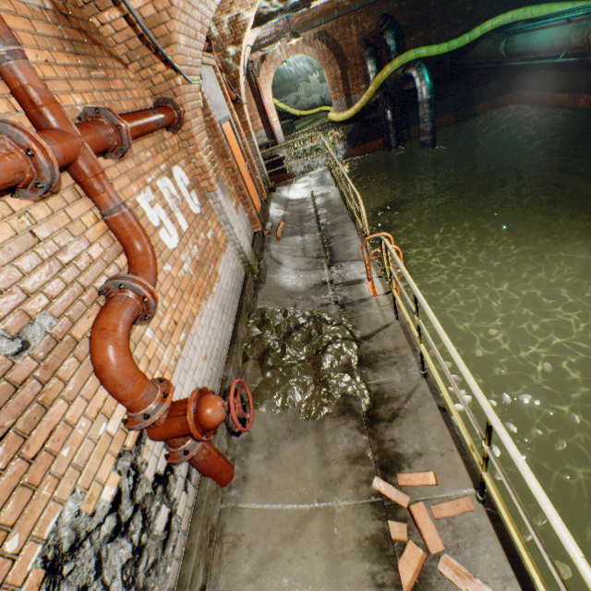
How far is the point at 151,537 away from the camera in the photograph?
76.1 inches

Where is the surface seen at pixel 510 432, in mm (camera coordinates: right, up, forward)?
(5199, -3321, 7156)

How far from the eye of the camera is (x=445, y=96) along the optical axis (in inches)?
591

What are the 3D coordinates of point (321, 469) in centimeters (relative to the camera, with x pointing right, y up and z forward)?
(25, -167, 284)

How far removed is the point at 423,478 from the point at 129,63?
5099 mm

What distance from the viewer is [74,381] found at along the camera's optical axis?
5.60 ft

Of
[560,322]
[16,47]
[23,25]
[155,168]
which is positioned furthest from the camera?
[560,322]

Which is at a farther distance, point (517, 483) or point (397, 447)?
point (517, 483)

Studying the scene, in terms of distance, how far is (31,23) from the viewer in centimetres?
211

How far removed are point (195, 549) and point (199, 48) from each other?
5524 millimetres

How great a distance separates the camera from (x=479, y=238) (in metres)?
13.9

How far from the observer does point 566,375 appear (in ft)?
25.8

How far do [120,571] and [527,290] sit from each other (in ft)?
42.9

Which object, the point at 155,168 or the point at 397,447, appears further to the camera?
the point at 155,168

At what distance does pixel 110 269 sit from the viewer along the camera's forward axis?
7.24 ft

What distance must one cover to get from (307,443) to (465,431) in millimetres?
1497

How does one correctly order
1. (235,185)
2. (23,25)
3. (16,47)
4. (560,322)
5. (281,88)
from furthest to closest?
(281,88) > (560,322) > (235,185) > (23,25) > (16,47)

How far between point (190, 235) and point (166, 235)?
21.5 inches

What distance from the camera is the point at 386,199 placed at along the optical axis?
17.2 m

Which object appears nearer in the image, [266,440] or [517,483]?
[266,440]

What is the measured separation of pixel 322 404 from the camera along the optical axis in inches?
130

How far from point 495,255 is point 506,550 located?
13.1 meters

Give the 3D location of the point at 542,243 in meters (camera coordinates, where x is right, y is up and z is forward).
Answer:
(9.96, 2.10, 11.91)
